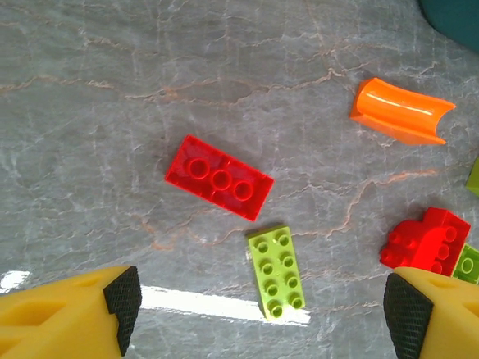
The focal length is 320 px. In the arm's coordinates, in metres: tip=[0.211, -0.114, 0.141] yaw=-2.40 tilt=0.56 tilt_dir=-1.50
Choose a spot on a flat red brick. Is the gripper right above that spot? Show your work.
Flat red brick: at (218, 176)
Going straight down, the gripper lands at: (192, 211)
Offset right in the picture ≈ 0.014 m
Offset up in the picture ≈ 0.024 m
Picture right, in the arm's axes = (cos(yaw), sin(yaw)) = (cos(-2.40), sin(-2.40)) = (-0.737, -0.675)
Picture up, in the arm's axes = (-sin(yaw), cos(yaw)) = (0.675, -0.737)
Move = offset right × picture right + offset up × picture up = 0.014 × (-0.737, -0.675) + 0.024 × (0.675, -0.737) = (0.006, -0.027) m
New position = tip + move = (0.211, -0.114) + (0.006, -0.027) = (0.217, -0.141) m
Length of the move = √(0.006² + (-0.027)²) = 0.028 m
Lined up (within 0.02 m)? 0.028 ≥ 0.02, so no
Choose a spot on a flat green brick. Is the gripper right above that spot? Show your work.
Flat green brick: at (276, 271)
Going straight down, the gripper lands at: (192, 211)
Offset right in the picture ≈ 0.056 m
Offset up in the picture ≈ -0.046 m
Picture right, in the arm's axes = (cos(yaw), sin(yaw)) = (cos(-2.40), sin(-2.40)) = (-0.737, -0.675)
Picture up, in the arm's axes = (-sin(yaw), cos(yaw)) = (0.675, -0.737)
Move = offset right × picture right + offset up × picture up = 0.056 × (-0.737, -0.675) + (-0.046) × (0.675, -0.737) = (-0.072, -0.004) m
New position = tip + move = (0.211, -0.114) + (-0.072, -0.004) = (0.139, -0.118) m
Length of the move = √((-0.072)² + (-0.004)²) = 0.072 m
Lined up (within 0.02 m)? 0.072 ≥ 0.02, so no
